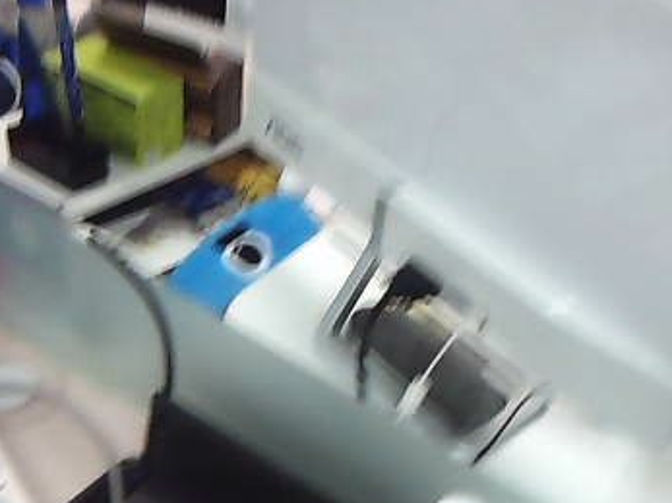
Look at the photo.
Input: Work out how far pixel <610, 405> is from the camera's viewpoint.
Output: 675 mm
Input: What's the distance from my viewpoint to pixel <295, 70>?
Output: 856 mm
Input: How far is pixel <583, 153> from me, looking through this camera?
Output: 622 mm
